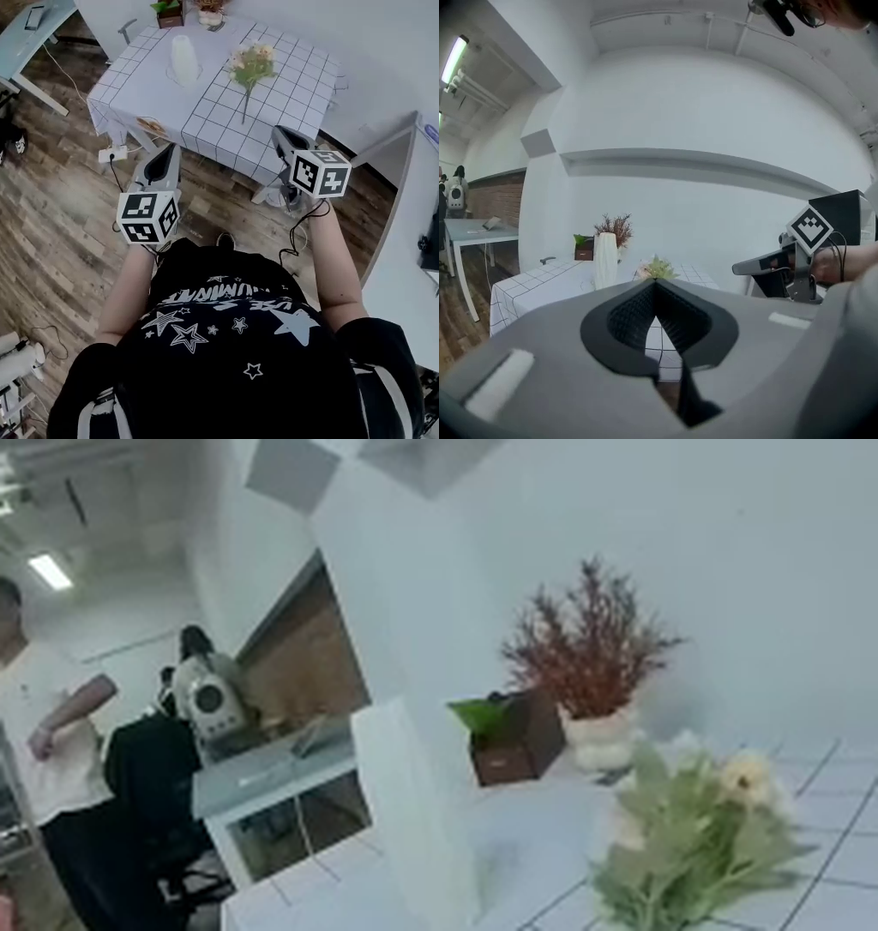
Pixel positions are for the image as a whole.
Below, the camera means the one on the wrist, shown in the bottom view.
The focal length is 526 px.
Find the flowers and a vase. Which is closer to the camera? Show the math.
Flowers: at (686, 827), depth ≈ 33.9 cm
Vase: at (412, 802), depth ≈ 42.9 cm
Comparison: 33.9 < 42.9
Answer: flowers
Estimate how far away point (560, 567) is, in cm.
96.2
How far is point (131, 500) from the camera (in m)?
4.14
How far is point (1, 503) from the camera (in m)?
2.75
